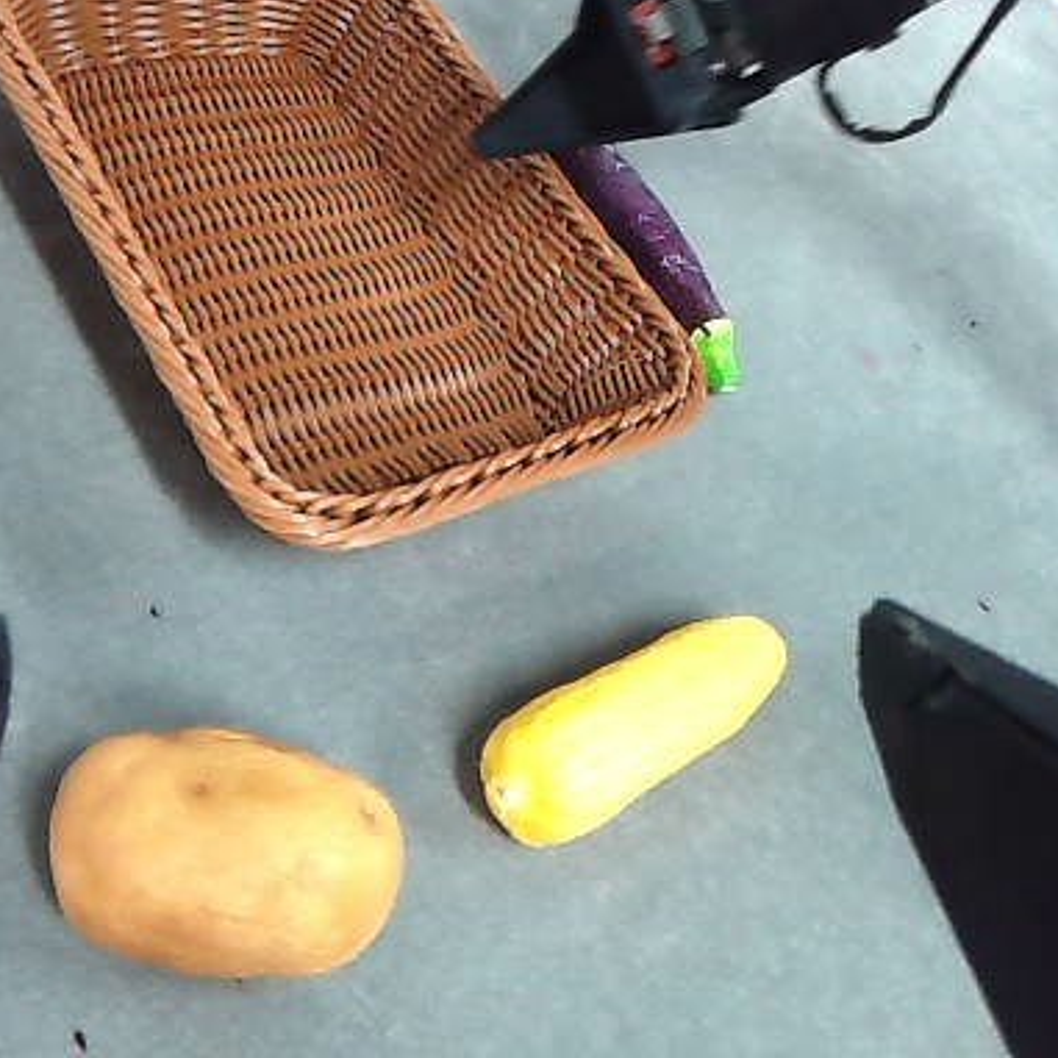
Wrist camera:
> Which half of the photo would you search to find the potato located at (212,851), right or left? Return JSON.
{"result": "left"}
> Is less or more of the potato found on the photo's left half than on its right half? Return JSON.
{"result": "more"}
> Should I tell someone to clear more table space for the potato than for the brown wicker basket located at (398,334)? Return JSON.
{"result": "no"}
